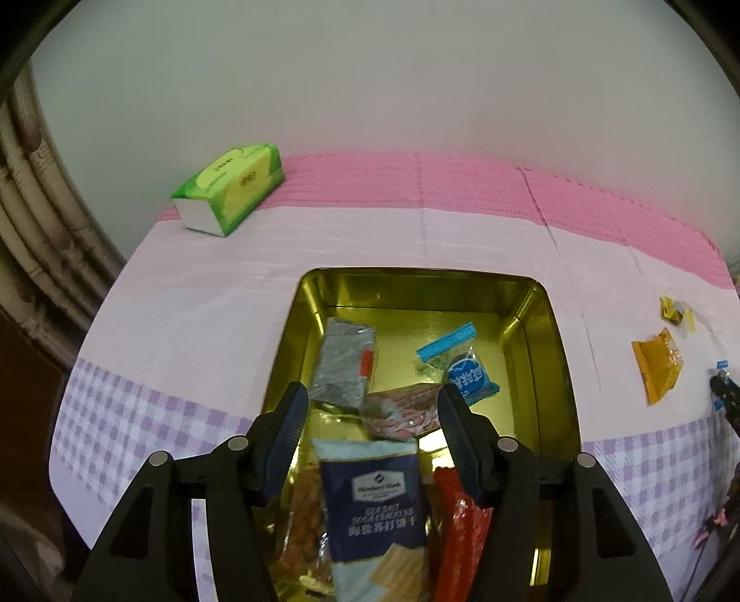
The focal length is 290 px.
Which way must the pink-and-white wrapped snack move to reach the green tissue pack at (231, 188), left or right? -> left
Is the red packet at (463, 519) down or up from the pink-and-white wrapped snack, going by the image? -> down
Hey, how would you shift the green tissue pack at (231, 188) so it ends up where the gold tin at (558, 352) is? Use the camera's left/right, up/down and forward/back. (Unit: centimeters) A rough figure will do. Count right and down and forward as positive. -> +28, +17, -13
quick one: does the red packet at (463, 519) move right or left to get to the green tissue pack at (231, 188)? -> left
